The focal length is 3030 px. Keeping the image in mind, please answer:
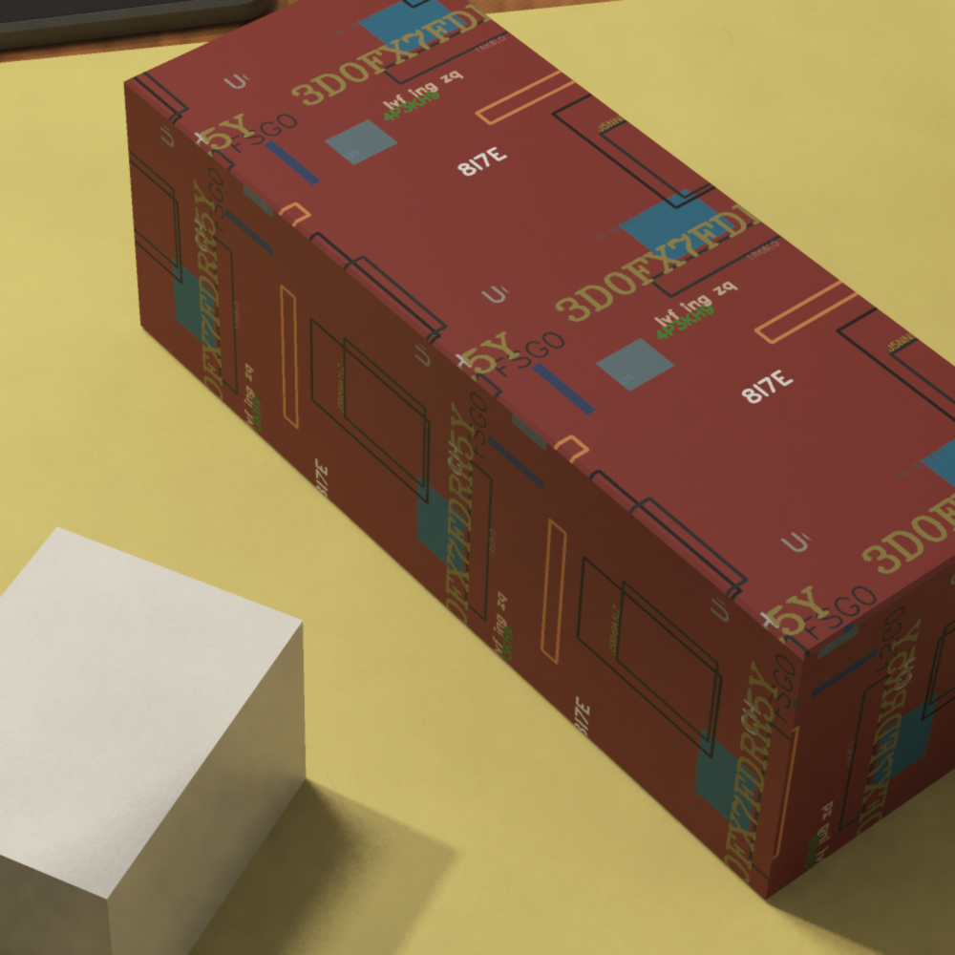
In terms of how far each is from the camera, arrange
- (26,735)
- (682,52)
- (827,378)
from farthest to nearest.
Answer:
(682,52) → (827,378) → (26,735)

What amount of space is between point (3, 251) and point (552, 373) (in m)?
0.18

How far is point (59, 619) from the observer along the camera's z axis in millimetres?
552

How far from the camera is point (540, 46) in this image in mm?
750

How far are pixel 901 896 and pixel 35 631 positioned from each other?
0.17 m

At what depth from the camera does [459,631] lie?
2.013 feet

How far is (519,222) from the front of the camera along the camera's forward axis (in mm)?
596

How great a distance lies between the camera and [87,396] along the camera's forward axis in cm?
65.8

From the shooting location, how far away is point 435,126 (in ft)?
2.02

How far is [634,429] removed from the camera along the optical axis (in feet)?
1.83

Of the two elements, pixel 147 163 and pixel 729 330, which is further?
pixel 147 163

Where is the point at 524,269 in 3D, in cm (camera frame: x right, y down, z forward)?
(0.9, -4.0, 58.6)

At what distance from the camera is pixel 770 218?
27.82 inches

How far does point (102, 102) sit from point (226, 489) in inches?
5.29

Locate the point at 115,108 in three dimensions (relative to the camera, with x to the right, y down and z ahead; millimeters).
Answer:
(-87, -89, 728)

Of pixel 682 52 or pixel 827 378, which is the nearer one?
pixel 827 378

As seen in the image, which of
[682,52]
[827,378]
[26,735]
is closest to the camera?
[26,735]

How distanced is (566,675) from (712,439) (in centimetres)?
6.3

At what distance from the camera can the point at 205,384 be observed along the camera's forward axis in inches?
26.00

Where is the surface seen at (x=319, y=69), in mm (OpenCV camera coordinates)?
(-33, -85, 629)

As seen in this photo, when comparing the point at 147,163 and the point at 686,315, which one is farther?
the point at 147,163

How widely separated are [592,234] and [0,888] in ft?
0.57

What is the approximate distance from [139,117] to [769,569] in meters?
0.18
